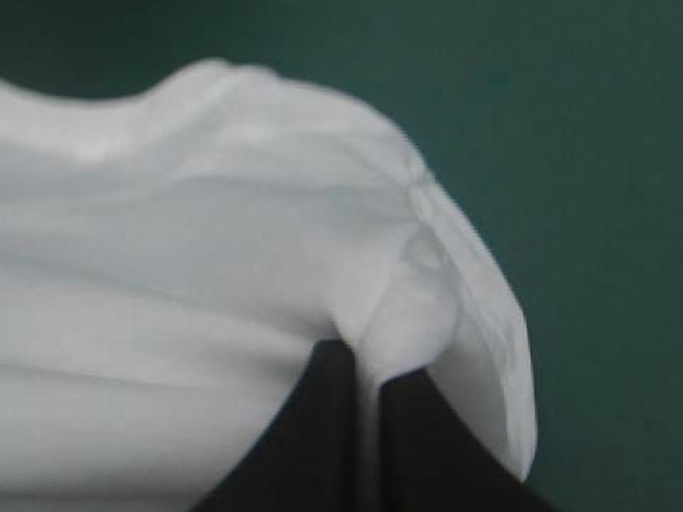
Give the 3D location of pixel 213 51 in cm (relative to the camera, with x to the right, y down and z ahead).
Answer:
(-7.0, -11.2, 37.5)

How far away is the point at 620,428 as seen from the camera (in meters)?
0.320

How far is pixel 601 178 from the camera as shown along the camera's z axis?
334mm

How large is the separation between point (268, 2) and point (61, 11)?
0.121 m

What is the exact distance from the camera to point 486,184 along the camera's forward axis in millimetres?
343

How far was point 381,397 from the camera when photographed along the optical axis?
0.099 metres

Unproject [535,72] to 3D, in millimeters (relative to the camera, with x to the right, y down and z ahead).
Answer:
(98, -92, 345)

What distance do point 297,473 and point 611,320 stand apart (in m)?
0.278

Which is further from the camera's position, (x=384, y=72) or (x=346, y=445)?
(x=384, y=72)

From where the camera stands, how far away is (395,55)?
359 mm

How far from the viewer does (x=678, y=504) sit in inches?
12.30

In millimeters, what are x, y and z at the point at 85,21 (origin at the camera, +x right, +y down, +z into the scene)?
(-144, -132, 390)

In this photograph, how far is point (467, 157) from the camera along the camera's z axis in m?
0.346

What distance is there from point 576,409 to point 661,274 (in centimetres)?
7.4

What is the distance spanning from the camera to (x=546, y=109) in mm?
342

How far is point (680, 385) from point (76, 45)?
13.99 inches

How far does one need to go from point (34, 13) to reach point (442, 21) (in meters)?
0.232

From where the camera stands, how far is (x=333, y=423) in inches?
3.58

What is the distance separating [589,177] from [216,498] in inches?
11.73

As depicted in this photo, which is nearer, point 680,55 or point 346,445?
point 346,445

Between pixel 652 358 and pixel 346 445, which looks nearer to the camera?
pixel 346 445
